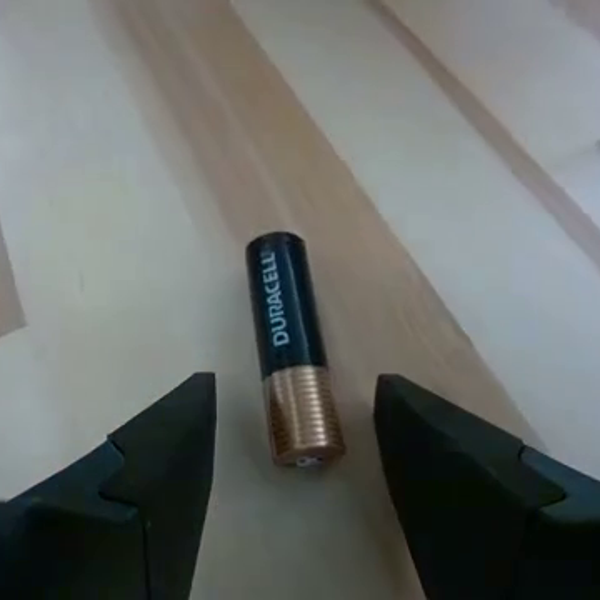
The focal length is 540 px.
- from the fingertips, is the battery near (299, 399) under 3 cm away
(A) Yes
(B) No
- A
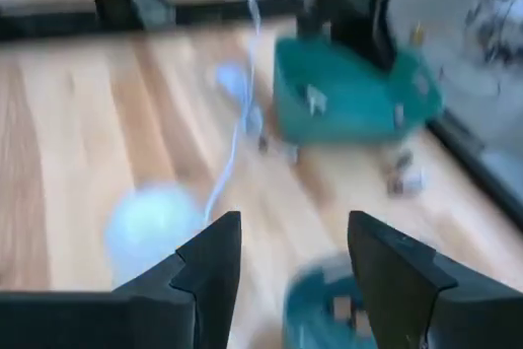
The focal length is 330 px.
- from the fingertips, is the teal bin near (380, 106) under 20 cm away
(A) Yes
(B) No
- B
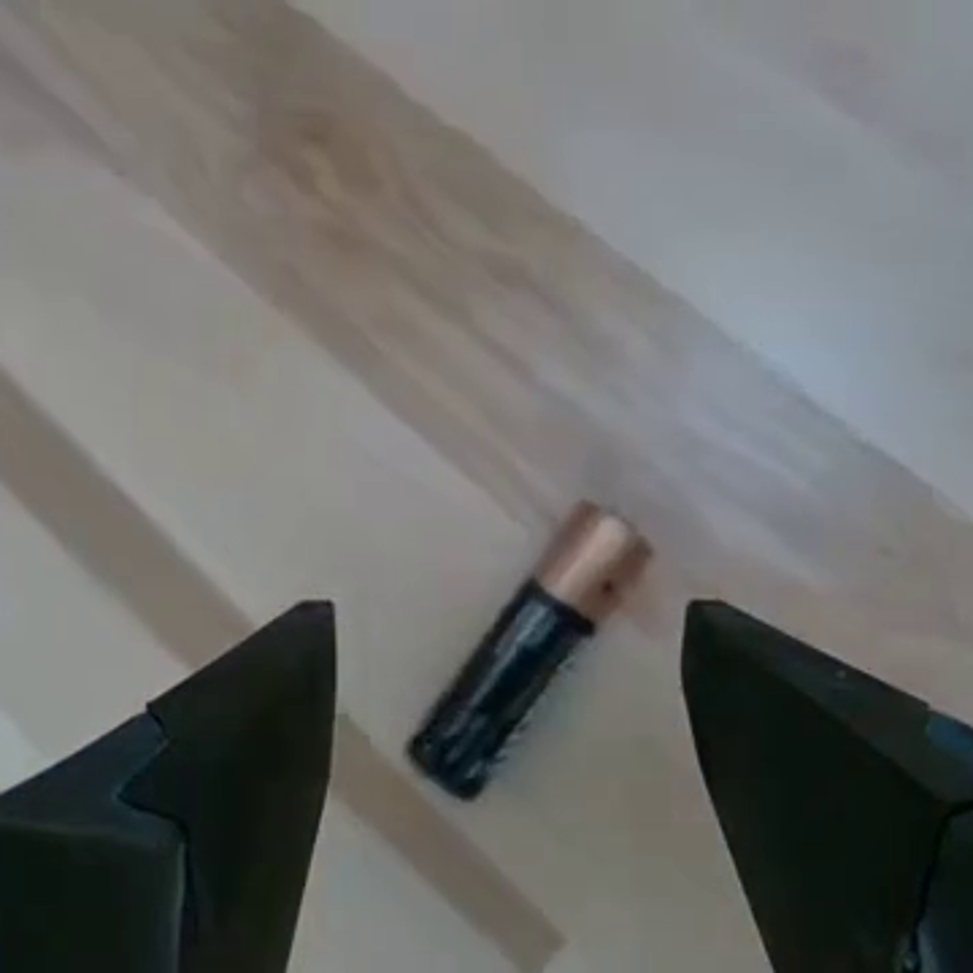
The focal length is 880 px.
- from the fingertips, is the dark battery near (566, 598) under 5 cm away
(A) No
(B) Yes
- B
